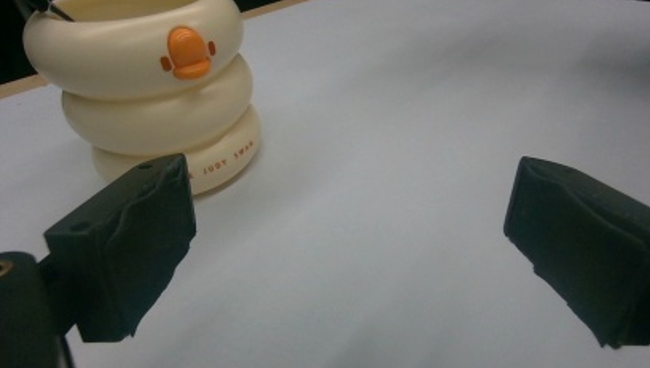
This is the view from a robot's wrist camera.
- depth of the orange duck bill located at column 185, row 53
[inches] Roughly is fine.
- It's about 6 inches away.
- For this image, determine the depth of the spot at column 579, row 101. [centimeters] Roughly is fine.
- Close to 28 centimeters.
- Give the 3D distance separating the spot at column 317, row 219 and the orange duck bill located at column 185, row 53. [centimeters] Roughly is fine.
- I'd say 10 centimeters.
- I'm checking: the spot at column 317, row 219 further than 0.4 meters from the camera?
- No
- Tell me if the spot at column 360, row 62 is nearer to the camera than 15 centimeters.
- No
